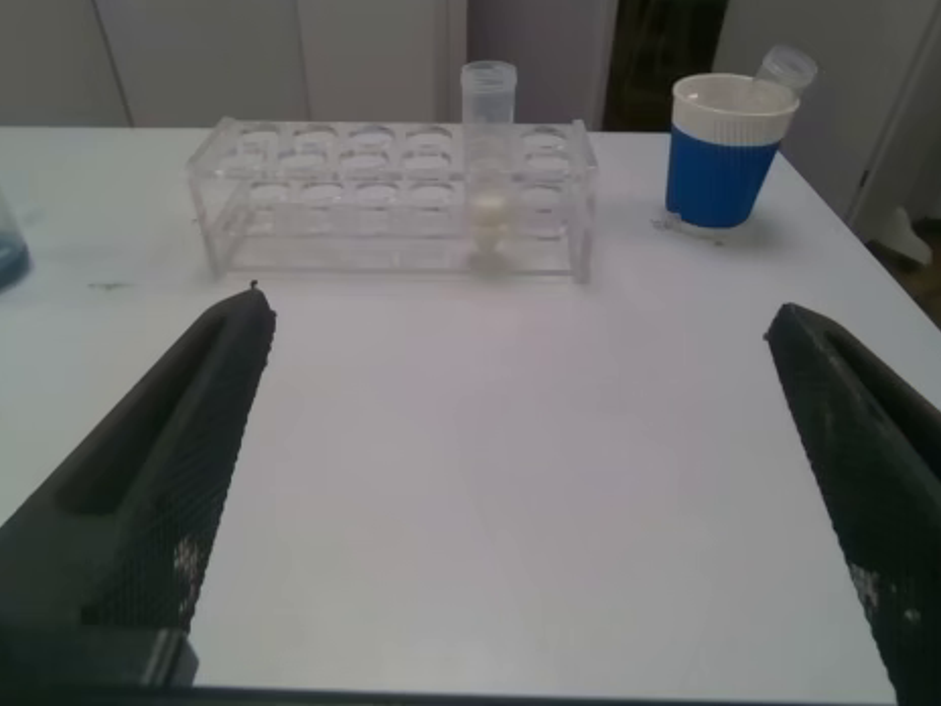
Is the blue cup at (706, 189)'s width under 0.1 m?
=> yep
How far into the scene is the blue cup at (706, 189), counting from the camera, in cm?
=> 43.7 cm
